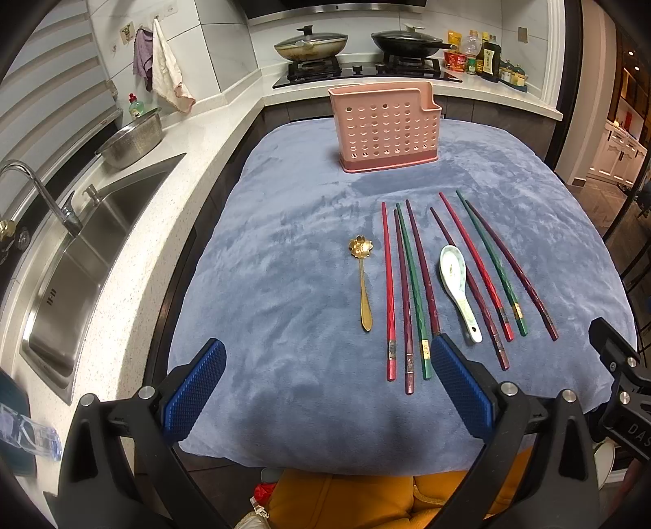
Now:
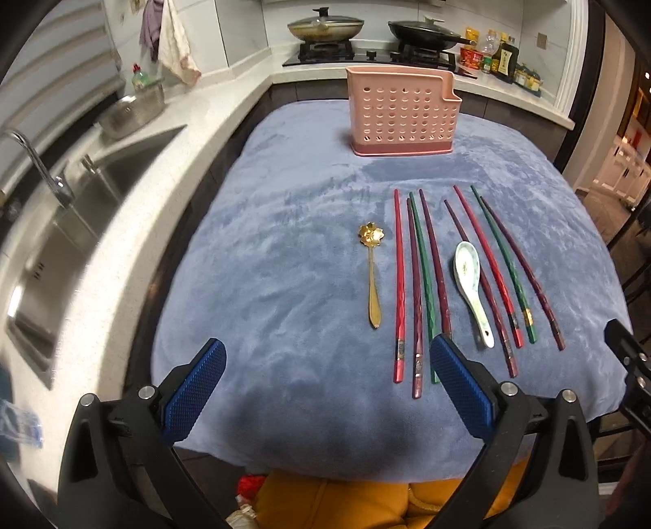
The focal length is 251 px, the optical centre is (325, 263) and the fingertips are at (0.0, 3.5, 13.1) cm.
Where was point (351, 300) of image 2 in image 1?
[344, 308]
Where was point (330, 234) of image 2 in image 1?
[322, 250]
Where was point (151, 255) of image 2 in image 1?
[161, 278]
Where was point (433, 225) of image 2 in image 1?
[420, 232]
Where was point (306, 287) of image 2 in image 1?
[303, 299]
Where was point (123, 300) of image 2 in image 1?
[137, 320]
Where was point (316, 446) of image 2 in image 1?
[317, 443]
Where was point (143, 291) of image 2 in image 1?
[156, 312]
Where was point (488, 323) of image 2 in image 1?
[475, 320]
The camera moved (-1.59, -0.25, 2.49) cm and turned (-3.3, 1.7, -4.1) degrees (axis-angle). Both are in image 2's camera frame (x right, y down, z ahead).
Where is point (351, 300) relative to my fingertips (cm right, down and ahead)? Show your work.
In image 1: (344, 308)
Lens distortion: small
Without the rotation = (344, 308) rotated by (3.3, -1.7, 4.1) degrees = (334, 294)
Disparity in x = 334 − 351 = -17 px
Pixels from centre = 334 − 325 = 9 px
Depth = (focal length × move right − pixels from centre × move ahead) ÷ disparity = (251 × (-1.59) − 9 × 2.49) ÷ (-17) = (-399.09 − 22.41) ÷ (-17) = -421.5 ÷ (-17) = 24.8 cm
Right of the camera = (x − centre x) × depth ÷ focal length = (351 − 325) × 24.8 ÷ 251 = 2.6 cm
Down from the camera = (y − centre y) × depth ÷ focal length = (300 − 263) × 24.8 ÷ 251 = 3.7 cm
Offset = (right, down, depth) − fingertips = (2.6, 3.7, 24.8) − (0.0, 3.5, 13.1) = (2.6, 0.2, 11.7) cm
Is that point where the fingertips would close? no
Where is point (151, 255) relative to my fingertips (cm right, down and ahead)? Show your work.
In image 1: (161, 278)
Lens distortion: too large to triangulate
Depth ≈ 26.1 cm
Right of the camera ≈ -22.1 cm
Down from the camera ≈ -1.1 cm
Offset = (right, down, depth) − fingertips = (-22.1, -1.1, 26.1) − (0.0, 3.5, 13.1) = (-22.1, -4.6, 13.0) cm
Is that point where the fingertips would close? no
